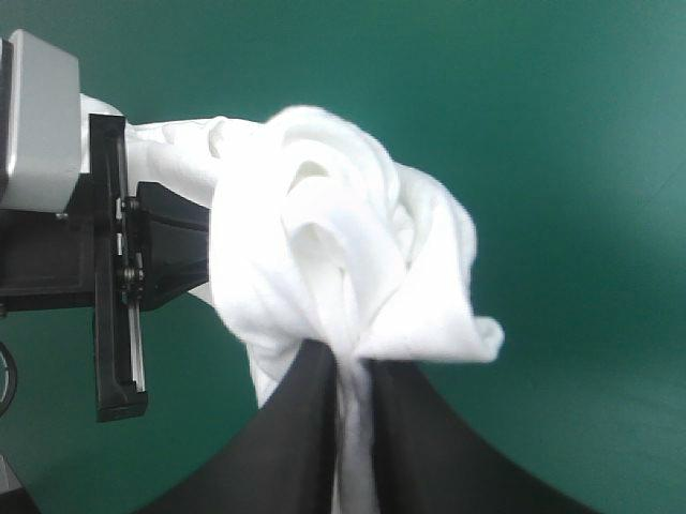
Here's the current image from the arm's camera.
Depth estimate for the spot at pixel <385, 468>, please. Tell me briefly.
Somewhere near 87 mm.
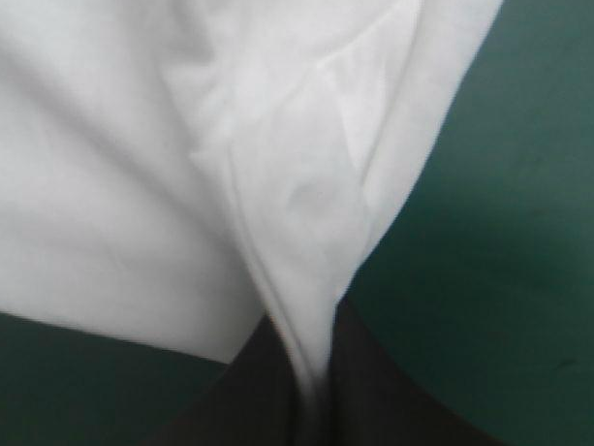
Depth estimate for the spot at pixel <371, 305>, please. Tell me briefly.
Somewhere near 124 mm.
